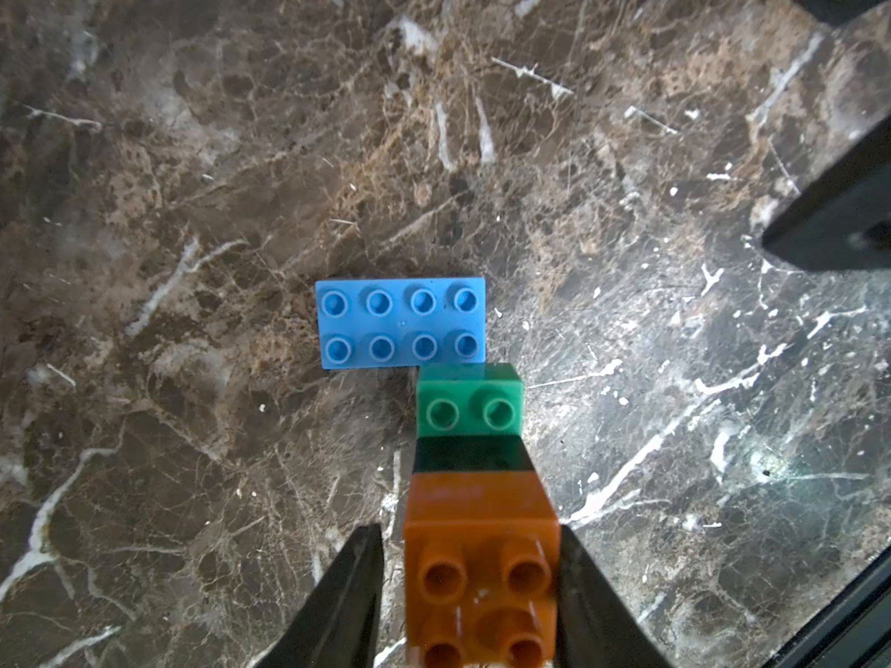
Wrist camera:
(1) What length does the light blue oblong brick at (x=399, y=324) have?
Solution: Roughly 0.063 meters at its longest.
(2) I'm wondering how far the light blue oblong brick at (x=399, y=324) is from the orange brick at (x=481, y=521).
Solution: Just about 0.084 meters.
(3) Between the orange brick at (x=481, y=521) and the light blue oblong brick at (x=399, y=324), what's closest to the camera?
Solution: the orange brick
